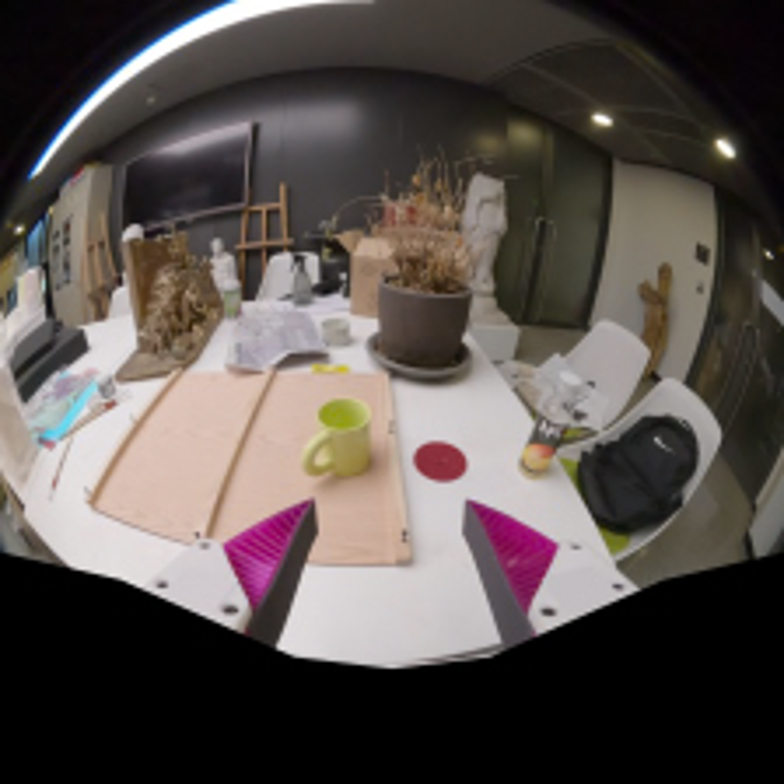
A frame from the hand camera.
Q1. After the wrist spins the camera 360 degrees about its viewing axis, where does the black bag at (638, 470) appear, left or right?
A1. right

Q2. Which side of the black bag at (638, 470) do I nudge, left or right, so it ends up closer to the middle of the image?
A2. right

